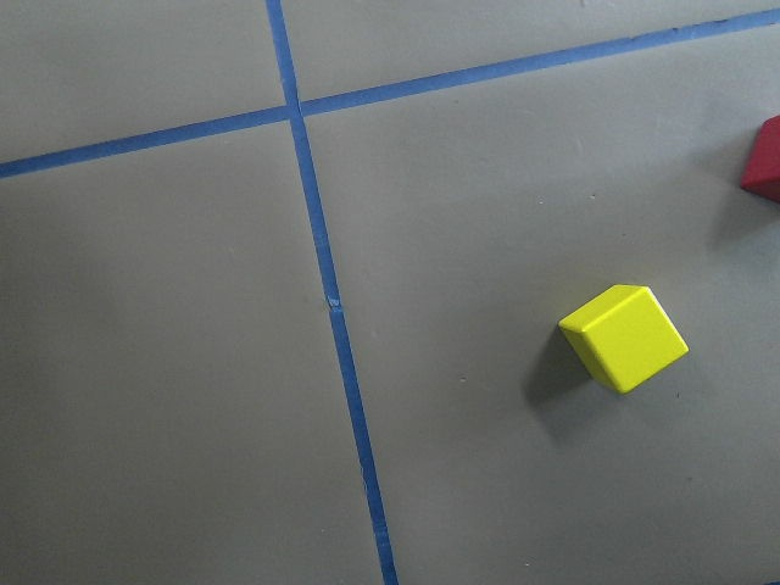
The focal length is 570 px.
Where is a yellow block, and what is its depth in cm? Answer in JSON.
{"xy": [622, 334], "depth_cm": 34.2}
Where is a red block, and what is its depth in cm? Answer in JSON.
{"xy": [762, 171], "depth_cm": 36.8}
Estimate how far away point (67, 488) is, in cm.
39.2
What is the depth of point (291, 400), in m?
0.391
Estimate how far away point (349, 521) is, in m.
0.395
